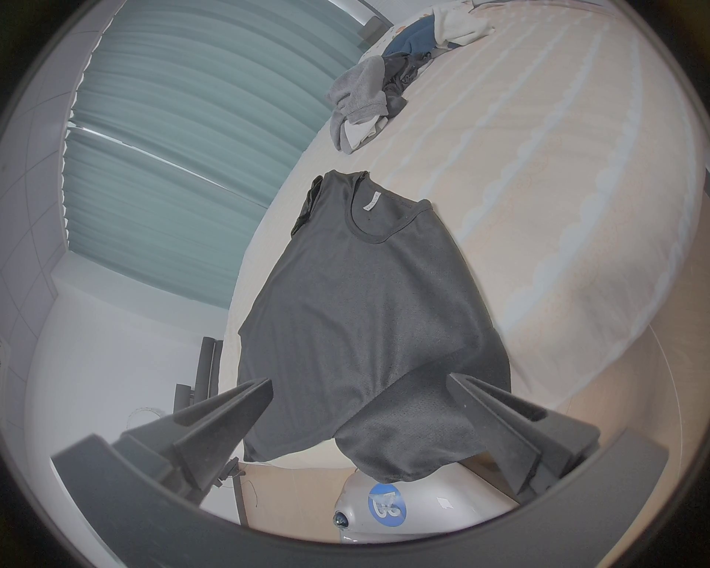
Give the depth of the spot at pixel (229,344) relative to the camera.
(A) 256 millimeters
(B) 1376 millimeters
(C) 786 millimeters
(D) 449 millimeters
C
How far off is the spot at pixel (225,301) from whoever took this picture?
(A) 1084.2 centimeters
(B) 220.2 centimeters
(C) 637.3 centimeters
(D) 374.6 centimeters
B
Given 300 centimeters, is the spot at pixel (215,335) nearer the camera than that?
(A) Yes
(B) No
A
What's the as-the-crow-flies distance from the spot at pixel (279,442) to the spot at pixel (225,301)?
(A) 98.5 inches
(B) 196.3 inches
A
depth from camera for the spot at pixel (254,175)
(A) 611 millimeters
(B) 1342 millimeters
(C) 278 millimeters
B
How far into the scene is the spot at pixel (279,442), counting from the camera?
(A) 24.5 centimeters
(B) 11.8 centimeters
A
